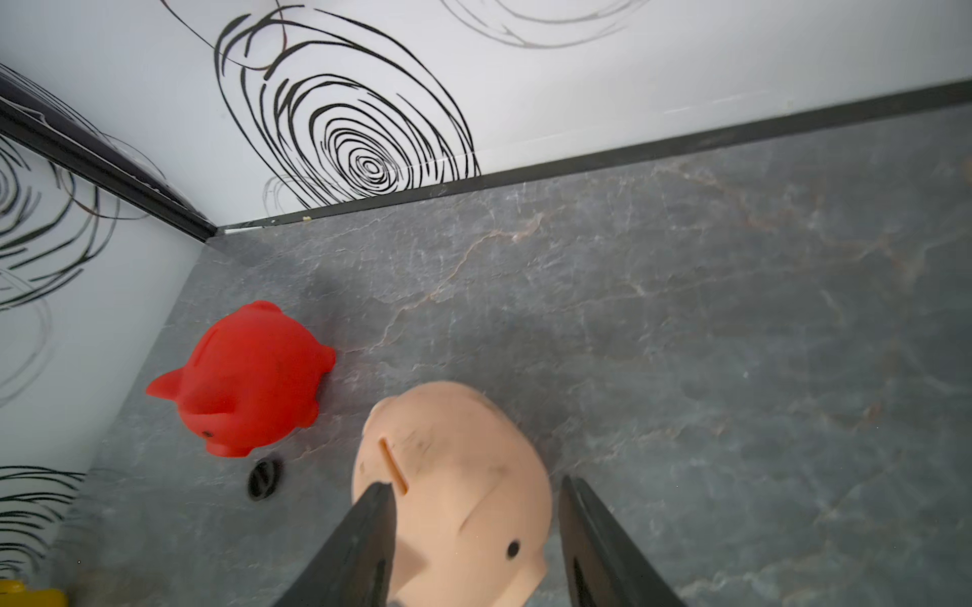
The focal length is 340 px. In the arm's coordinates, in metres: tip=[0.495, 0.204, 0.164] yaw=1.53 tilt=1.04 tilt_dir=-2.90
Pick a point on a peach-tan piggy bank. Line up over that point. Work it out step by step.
Peach-tan piggy bank: pixel (463, 471)
Where the gripper would land: (586, 504)
Error right in the image ~ -0.035 m
Error up in the image ~ 0.011 m
Image right, in the arm's axes = (cos(yaw), sin(yaw)) = (cos(1.53), sin(1.53)) = (0.041, 0.999)
Image up, in the arm's axes = (-sin(yaw), cos(yaw)) = (-0.999, 0.041)
Move = error right * image right + error up * image up = -0.035 * (0.041, 0.999) + 0.011 * (-0.999, 0.041) = (-0.012, -0.035) m
New position = tip + move = (0.495, 0.204) + (-0.012, -0.035) = (0.483, 0.169) m
Length of the move = sqrt((-0.012)**2 + (-0.035)**2) = 0.037 m
Already lined up (within 0.02 m)? 0.037 >= 0.02, so no
